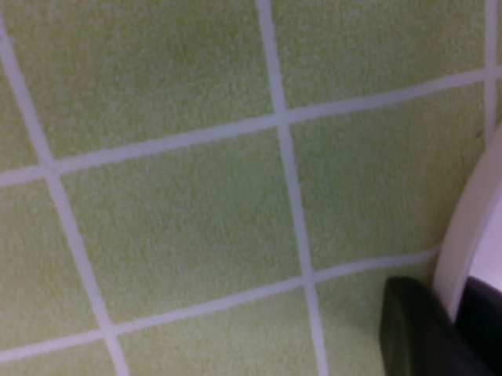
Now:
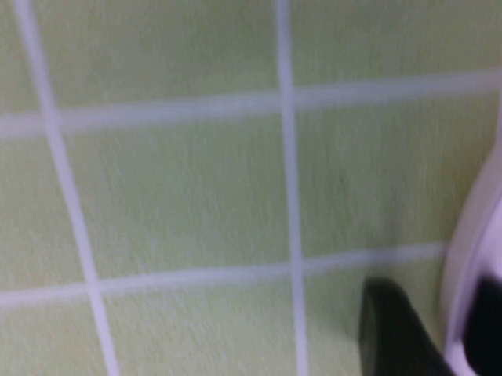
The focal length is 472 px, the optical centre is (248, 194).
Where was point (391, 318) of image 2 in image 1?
on the gripper
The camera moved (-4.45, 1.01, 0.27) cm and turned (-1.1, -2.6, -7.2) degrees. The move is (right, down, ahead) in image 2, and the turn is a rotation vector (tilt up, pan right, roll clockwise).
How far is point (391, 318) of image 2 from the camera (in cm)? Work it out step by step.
In image 1: it moves with the camera, so can't triangulate
Depth by eye ≈ 9.0 cm
